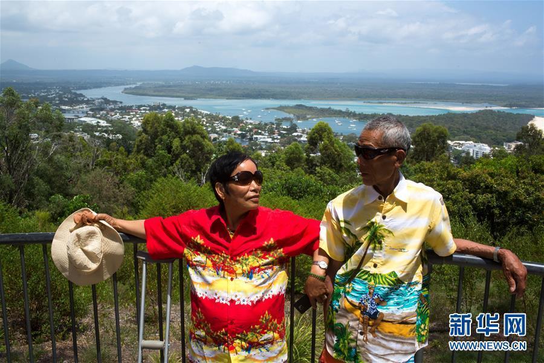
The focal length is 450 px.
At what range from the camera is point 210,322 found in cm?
229

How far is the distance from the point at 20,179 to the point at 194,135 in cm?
1715

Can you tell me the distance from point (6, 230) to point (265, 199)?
7.94 meters

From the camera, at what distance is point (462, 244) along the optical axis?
2.33 metres

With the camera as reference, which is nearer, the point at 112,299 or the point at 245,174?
the point at 245,174

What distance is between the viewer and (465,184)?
17625 mm

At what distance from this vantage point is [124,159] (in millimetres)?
36219

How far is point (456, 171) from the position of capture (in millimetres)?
19281

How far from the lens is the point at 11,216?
40.0 feet

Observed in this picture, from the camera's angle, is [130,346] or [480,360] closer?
[480,360]

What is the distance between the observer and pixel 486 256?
2268 millimetres

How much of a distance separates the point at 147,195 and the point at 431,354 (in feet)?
42.4

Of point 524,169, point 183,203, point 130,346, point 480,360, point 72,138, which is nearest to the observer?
point 480,360

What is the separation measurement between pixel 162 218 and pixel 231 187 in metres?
0.48

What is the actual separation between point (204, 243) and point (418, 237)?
106cm

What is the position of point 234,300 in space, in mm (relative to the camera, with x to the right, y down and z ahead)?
(-185, 591, 2250)

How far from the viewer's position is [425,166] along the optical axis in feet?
77.0

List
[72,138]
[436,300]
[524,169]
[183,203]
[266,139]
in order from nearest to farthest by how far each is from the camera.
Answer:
[436,300] → [183,203] → [524,169] → [72,138] → [266,139]

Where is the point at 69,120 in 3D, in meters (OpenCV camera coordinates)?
(-32.09, -9.74, 71.75)

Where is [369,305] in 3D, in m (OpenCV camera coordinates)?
(0.45, 0.58, 2.10)

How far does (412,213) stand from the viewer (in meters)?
2.08

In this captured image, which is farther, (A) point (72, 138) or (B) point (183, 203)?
(A) point (72, 138)

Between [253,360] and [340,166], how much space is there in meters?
37.7
